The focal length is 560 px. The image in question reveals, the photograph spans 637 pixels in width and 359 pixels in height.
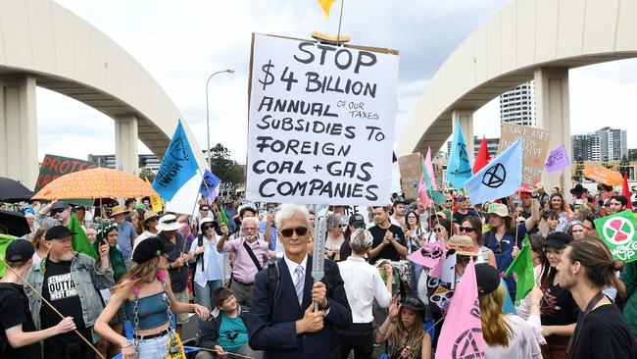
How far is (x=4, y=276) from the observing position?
4.48m

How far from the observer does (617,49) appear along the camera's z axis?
20.3m

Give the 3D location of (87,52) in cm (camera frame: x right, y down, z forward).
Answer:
(-1166, -641, 2805)

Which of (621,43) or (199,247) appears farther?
(621,43)

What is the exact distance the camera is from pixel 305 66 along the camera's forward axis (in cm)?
367

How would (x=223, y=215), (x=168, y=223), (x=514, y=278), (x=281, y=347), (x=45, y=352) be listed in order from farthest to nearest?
1. (x=223, y=215)
2. (x=168, y=223)
3. (x=514, y=278)
4. (x=45, y=352)
5. (x=281, y=347)

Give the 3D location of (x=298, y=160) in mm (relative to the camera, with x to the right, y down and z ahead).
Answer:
(-131, -125, 3619)

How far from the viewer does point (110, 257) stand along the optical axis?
22.5ft

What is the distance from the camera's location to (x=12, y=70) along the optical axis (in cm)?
2280

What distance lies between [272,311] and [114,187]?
432 centimetres

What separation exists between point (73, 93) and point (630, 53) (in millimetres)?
26336

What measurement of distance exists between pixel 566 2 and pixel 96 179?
20.8 meters

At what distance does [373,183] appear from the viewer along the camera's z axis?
3764 millimetres

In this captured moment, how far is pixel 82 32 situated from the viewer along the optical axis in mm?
27844

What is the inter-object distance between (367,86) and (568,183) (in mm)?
22323

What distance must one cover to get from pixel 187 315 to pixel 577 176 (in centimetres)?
7735

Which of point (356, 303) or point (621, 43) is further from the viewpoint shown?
point (621, 43)

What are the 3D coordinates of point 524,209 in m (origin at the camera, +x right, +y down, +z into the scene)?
(3.96, 0.57, 10.66)

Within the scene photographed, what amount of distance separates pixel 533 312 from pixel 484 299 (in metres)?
0.63

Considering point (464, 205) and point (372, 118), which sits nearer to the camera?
point (372, 118)

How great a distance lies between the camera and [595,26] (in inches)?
822

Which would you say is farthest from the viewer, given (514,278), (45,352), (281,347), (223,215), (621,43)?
(621,43)

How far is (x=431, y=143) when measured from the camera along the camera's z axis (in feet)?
147
